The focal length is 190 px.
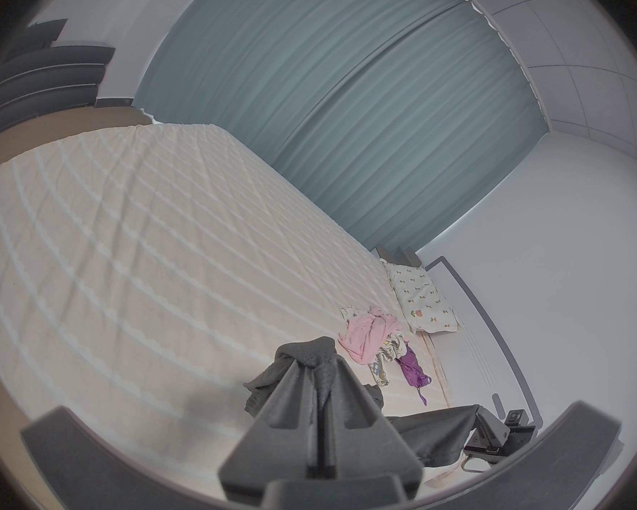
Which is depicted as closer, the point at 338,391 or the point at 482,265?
the point at 338,391

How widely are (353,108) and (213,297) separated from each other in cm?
156.6

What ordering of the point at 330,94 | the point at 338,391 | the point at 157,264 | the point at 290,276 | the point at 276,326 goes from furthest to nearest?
1. the point at 330,94
2. the point at 290,276
3. the point at 276,326
4. the point at 157,264
5. the point at 338,391

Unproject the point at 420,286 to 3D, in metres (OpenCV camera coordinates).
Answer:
(0.786, 0.239, 1.321)

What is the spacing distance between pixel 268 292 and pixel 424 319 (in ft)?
3.39

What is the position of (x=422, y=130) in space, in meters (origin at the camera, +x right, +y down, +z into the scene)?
(0.854, -1.029, 1.243)

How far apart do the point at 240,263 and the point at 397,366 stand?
2.409 feet

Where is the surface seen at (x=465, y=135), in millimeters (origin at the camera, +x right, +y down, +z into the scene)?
(1287, -1062, 1198)

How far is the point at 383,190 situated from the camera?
155.8 centimetres

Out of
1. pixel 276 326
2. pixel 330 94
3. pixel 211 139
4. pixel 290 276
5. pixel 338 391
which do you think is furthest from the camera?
pixel 330 94

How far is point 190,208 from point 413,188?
1.69 m

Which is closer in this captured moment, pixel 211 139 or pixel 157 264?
pixel 157 264

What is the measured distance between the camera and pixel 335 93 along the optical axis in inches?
45.28

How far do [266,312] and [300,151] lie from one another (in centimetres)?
139.4

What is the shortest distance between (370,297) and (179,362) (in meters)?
0.86

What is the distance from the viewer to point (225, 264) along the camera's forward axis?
43.3cm

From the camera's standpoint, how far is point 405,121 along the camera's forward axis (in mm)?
1224

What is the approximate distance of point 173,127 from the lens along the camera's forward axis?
0.62m

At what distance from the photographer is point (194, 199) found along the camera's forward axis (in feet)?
1.58

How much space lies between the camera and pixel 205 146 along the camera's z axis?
0.73 m

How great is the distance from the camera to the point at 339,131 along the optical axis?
4.329 feet

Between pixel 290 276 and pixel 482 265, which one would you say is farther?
pixel 482 265

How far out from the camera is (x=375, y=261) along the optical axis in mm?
1464
